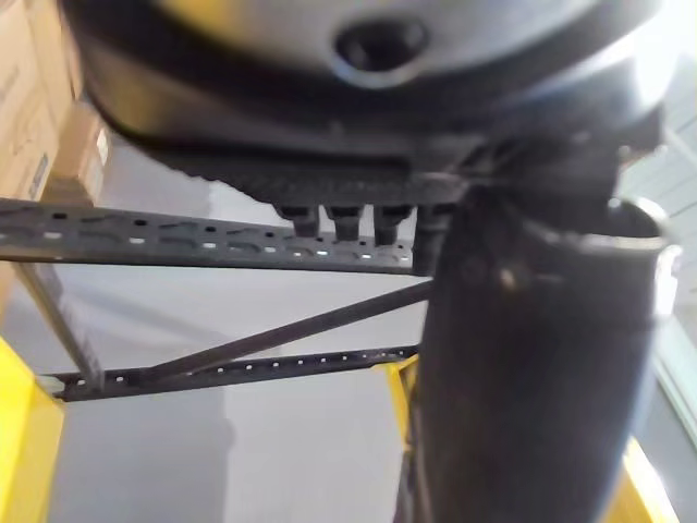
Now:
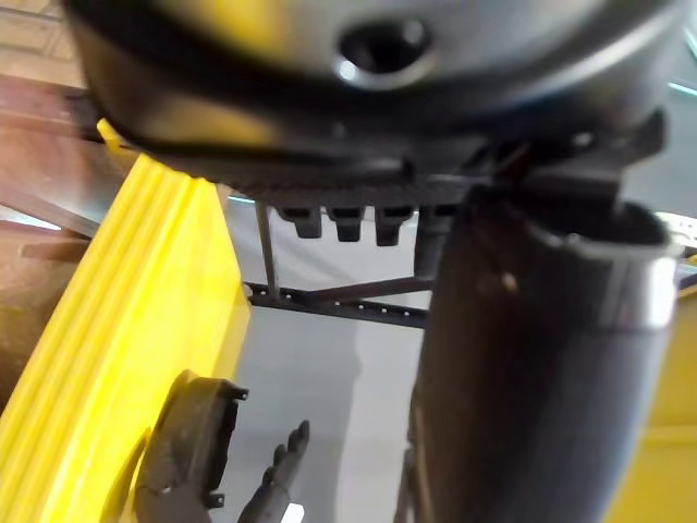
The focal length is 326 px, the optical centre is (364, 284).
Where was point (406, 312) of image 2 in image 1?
[276, 363]
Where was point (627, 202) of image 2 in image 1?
on the gripper
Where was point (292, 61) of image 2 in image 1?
moved
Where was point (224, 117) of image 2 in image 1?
moved
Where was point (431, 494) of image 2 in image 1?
on the gripper
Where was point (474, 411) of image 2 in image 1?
on the gripper
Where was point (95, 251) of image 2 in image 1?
out of view
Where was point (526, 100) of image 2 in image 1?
on the gripper
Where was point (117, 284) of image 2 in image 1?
out of view
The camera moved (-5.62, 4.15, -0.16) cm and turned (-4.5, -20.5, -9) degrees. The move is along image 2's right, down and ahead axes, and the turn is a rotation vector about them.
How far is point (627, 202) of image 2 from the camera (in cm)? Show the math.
In image 1: it moves with the camera, so can't triangulate
Depth ≈ 4.5 cm
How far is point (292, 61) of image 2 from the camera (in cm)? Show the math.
In image 1: it moved, so can't triangulate
Depth ≈ 4.1 cm
